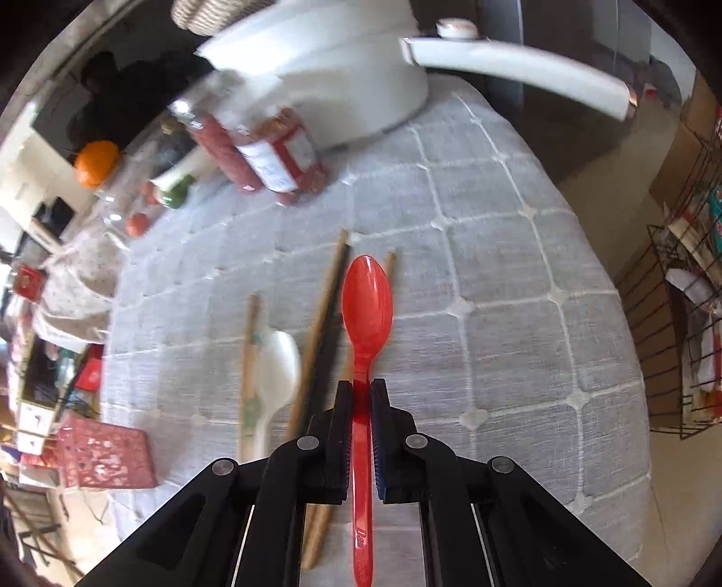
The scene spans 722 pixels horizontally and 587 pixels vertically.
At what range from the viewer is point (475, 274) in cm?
17.6

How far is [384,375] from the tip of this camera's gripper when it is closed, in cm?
4.4

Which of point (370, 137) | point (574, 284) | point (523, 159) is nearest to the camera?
point (574, 284)

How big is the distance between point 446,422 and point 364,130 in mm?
256

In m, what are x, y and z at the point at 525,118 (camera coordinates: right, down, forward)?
(0.240, -0.295, 0.277)

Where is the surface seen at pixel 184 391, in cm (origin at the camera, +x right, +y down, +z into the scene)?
(-16.5, 6.8, 21.2)

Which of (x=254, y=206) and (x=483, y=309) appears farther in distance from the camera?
(x=254, y=206)

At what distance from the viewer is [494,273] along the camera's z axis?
0.17 metres

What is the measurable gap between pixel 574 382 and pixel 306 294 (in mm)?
199

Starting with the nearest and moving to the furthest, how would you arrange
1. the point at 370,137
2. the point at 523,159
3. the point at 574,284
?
the point at 574,284
the point at 523,159
the point at 370,137

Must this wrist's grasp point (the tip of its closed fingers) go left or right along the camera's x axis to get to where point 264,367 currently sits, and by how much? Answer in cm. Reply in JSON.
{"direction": "left", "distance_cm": 7.5}

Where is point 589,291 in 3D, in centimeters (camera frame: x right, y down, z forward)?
(15.7, -1.9, 14.6)

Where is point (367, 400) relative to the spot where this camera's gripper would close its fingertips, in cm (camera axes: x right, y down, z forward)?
(0.1, -0.1, -1.3)

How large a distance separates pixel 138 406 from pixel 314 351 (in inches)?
9.34

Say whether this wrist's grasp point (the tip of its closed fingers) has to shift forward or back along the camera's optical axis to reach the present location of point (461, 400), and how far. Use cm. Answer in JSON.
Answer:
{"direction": "forward", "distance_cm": 2.5}

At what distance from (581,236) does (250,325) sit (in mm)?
273

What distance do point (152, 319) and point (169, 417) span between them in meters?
0.12

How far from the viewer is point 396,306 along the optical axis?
185mm

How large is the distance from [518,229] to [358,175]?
0.15 meters

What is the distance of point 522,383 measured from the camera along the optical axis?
0.14 metres

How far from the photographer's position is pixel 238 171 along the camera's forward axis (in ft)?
0.77

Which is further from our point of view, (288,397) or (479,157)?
(479,157)

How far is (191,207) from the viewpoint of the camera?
0.30 meters

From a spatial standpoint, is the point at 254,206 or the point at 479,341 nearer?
the point at 479,341

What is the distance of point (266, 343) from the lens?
0.667 ft

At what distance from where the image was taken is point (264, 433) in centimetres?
18.0

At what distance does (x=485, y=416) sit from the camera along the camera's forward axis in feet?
0.48
